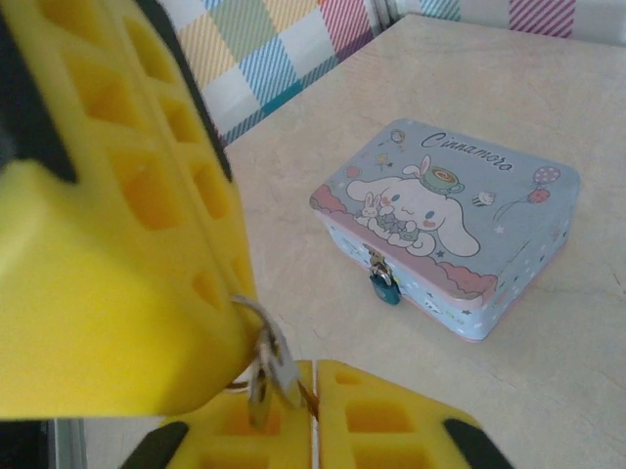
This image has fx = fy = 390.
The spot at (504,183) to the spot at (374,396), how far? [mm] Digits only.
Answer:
253
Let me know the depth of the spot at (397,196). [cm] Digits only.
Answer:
31.2
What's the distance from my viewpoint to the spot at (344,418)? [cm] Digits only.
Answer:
6.5
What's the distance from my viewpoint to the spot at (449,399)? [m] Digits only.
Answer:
0.275
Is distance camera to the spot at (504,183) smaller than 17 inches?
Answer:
yes
